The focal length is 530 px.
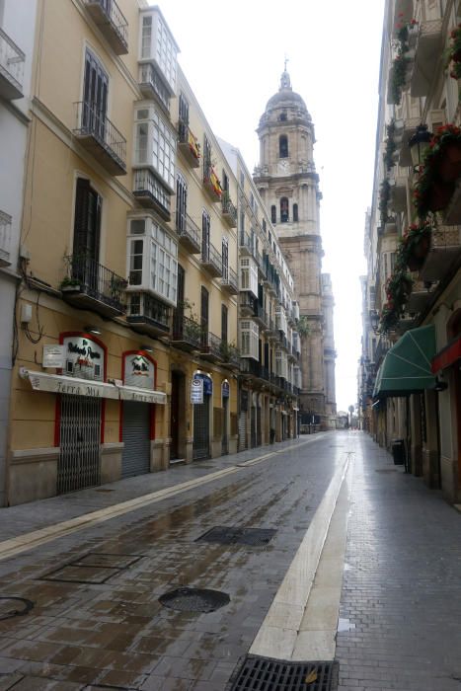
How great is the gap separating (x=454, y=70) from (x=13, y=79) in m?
7.90

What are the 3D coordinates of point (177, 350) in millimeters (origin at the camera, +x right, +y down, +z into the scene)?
(-1987, 202, 19750)

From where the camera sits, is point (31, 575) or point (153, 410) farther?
point (153, 410)

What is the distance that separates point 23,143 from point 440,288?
30.4 ft

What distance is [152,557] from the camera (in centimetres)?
671

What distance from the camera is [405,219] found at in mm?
17031

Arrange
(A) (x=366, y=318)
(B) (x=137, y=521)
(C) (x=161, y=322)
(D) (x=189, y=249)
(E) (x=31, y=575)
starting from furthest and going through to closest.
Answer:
1. (A) (x=366, y=318)
2. (D) (x=189, y=249)
3. (C) (x=161, y=322)
4. (B) (x=137, y=521)
5. (E) (x=31, y=575)

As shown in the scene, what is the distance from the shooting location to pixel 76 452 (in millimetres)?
12703

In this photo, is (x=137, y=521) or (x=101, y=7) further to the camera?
(x=101, y=7)

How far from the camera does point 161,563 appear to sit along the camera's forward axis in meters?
6.44

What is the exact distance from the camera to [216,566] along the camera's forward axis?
636cm

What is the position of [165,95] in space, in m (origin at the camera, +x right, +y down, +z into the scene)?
(-2.20, -8.44, 17.88)

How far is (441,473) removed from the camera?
39.2 feet

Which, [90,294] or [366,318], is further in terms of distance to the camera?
[366,318]

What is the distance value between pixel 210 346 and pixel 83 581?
1766 cm

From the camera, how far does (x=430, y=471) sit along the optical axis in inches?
513

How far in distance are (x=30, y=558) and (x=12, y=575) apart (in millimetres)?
780

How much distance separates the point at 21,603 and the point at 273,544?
363 cm

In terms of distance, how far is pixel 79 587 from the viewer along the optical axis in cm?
550

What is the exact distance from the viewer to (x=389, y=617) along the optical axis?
4.70 metres

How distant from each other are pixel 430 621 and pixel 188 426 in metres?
16.8

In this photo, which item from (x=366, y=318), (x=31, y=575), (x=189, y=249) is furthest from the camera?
(x=366, y=318)

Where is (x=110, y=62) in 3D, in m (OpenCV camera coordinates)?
(-3.37, -7.91, 14.82)
